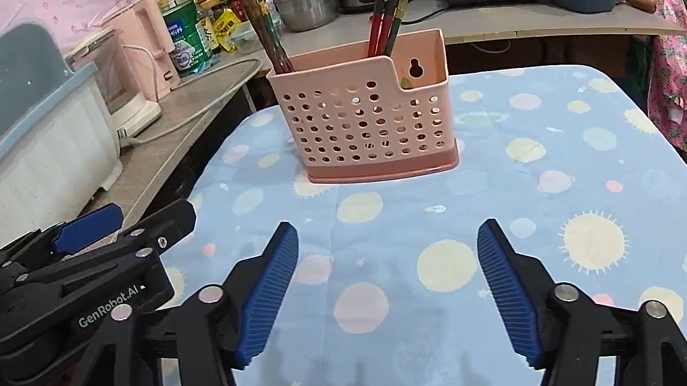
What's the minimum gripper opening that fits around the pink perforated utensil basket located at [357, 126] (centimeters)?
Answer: Around 18.0cm across.
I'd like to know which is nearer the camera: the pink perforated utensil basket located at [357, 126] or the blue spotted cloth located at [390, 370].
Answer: It looks like the blue spotted cloth is nearer.
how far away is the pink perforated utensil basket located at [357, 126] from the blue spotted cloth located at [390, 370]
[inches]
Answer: Around 9.4in.
